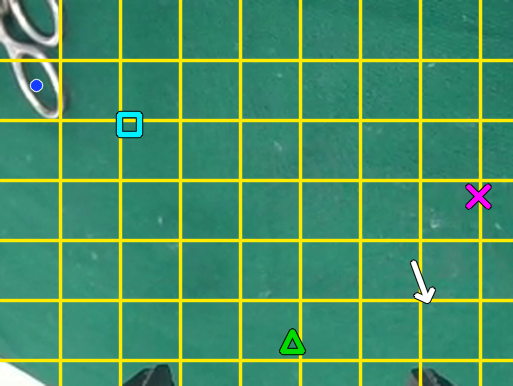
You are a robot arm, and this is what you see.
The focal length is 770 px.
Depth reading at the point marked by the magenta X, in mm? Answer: approximately 207 mm
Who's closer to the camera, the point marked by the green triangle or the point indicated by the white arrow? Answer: the point indicated by the white arrow
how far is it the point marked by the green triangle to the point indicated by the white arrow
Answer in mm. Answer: approximately 76 mm
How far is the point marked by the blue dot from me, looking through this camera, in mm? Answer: approximately 304 mm
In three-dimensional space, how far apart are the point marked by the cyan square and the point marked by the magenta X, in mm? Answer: approximately 132 mm
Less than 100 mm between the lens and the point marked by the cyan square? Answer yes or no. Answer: no
